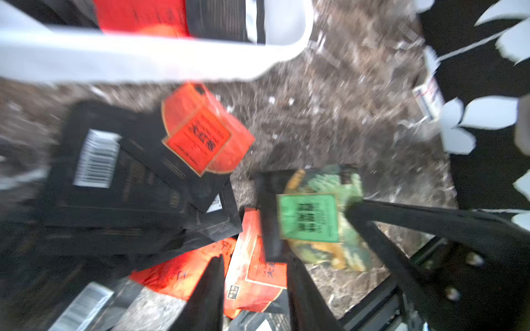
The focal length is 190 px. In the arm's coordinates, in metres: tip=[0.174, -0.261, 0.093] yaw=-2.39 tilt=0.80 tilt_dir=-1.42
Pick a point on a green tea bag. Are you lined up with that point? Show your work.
Green tea bag: pixel (308, 218)
Going straight down, the gripper lands at: (221, 240)
Offset right in the image ≈ 0.055 m
Offset up in the image ≈ 0.017 m
Image right, in the arm's axes = (cos(yaw), sin(yaw)) = (cos(-2.39), sin(-2.39)) = (-0.731, -0.683)
Image up, in the arm's axes = (-sin(yaw), cos(yaw)) = (0.683, -0.731)
Move = offset right × image right + offset up × image up = 0.055 × (-0.731, -0.683) + 0.017 × (0.683, -0.731) = (-0.029, -0.050) m
Target = tip + move = (0.174, -0.261) + (-0.029, -0.050) = (0.145, -0.311) m
Distance to move = √((-0.029)² + (-0.050)²) = 0.058 m
Lined up (within 0.02 m)? 0.058 ≥ 0.02, so no
